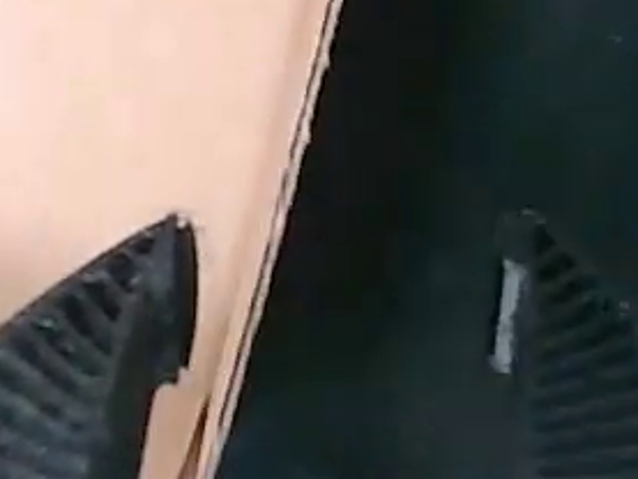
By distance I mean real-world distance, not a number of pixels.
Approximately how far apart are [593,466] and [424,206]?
0.335ft

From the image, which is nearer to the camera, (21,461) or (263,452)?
(21,461)

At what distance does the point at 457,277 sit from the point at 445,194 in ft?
0.051

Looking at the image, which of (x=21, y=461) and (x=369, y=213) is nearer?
(x=21, y=461)

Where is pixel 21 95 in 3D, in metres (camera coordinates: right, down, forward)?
(-0.055, -0.027, 0.191)

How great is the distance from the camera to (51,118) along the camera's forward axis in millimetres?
191

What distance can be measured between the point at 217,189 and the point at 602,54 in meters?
0.075

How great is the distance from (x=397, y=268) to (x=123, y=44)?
0.066 metres

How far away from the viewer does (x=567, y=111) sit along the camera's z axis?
0.194 meters

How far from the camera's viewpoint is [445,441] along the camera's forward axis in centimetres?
19.9

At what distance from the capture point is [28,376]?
105mm

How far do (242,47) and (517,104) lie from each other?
0.052 m

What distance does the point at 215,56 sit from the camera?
19.1 cm

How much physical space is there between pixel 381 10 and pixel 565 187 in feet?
0.155

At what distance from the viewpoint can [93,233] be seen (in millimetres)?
193

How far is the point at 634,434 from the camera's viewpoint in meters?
0.100

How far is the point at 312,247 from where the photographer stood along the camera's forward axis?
7.71 inches

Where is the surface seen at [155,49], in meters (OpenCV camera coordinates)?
(-0.030, -0.035, 0.190)

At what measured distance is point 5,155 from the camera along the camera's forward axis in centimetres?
19.2

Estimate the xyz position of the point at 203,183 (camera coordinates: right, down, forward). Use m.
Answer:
(-0.021, -0.010, 0.193)

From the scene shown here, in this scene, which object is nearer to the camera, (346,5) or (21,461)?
(21,461)
